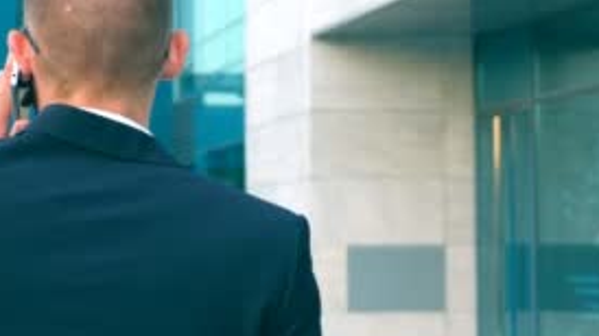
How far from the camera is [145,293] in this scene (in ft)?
7.34

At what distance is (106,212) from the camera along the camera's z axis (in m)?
2.26

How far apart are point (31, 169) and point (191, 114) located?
23.3m

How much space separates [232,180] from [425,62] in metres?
7.66

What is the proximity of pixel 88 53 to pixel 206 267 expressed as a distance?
331mm

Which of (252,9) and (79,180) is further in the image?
(252,9)

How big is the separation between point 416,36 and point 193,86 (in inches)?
362

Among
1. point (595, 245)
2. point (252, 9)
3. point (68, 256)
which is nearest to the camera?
point (68, 256)

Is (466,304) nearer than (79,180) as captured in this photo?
No

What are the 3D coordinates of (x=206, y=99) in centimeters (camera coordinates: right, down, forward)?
(-124, -92, 2501)

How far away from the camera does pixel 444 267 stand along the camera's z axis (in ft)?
56.5

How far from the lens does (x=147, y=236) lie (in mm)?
2255

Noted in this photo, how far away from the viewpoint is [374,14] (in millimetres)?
15589

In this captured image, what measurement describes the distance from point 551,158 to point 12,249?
14.1 m

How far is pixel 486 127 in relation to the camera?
17220 mm

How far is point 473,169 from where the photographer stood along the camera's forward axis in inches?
684

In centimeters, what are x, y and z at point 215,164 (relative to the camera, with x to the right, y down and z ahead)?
(-111, -4, 2452)

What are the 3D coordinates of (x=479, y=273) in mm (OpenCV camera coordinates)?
(1646, 971, 17230)

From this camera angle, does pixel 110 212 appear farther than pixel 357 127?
No

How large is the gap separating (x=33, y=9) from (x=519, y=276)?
574 inches

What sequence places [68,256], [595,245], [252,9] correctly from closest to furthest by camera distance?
[68,256]
[595,245]
[252,9]

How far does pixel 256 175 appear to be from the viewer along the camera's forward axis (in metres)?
18.7

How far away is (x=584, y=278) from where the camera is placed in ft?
50.8
